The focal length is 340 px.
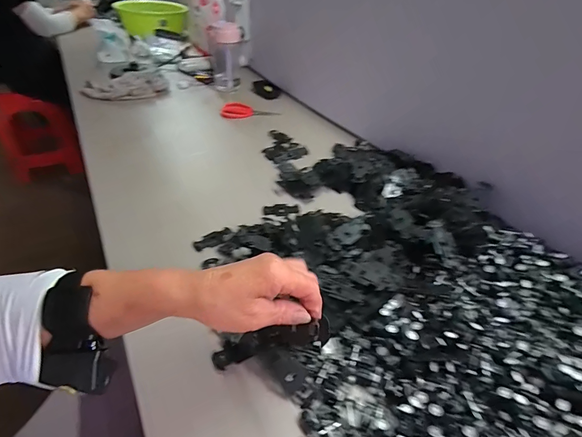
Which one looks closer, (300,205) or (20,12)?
(300,205)

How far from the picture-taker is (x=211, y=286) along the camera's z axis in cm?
27.0

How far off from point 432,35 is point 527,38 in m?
0.246

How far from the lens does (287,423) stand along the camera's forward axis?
1.120 ft

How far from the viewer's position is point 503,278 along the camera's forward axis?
1.566 feet

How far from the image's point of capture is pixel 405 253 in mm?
471

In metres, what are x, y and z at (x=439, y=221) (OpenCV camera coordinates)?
(0.199, 0.004, 0.470)

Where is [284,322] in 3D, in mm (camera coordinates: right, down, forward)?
(-6, 90, 297)

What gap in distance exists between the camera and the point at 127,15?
1.379m

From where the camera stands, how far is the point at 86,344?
281mm

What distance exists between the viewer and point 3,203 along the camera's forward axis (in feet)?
5.730

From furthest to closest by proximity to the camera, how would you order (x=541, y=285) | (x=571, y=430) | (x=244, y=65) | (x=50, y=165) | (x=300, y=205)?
(x=50, y=165) > (x=244, y=65) > (x=300, y=205) > (x=541, y=285) > (x=571, y=430)

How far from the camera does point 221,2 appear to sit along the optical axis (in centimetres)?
112.5

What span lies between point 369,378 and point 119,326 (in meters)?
0.252

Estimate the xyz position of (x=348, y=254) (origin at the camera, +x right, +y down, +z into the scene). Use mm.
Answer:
(80, 50, 481)

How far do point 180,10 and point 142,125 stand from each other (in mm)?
839

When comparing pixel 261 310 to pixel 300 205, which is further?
pixel 300 205

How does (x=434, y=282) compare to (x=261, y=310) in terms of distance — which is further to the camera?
(x=434, y=282)

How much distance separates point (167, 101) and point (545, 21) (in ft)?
3.371

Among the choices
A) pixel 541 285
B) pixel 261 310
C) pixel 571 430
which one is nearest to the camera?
pixel 261 310

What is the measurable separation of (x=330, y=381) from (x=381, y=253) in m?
0.189

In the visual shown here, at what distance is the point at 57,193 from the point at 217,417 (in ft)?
6.011

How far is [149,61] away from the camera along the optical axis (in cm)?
121.5
